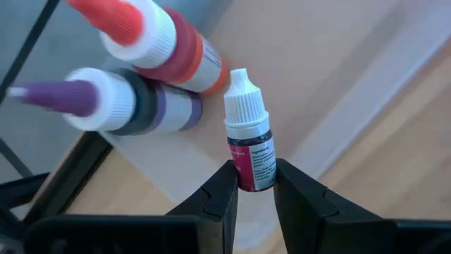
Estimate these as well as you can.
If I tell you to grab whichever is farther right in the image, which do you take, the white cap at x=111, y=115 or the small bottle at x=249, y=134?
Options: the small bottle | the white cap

the small bottle

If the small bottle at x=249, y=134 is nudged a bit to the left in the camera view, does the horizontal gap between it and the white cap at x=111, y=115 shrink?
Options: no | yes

yes

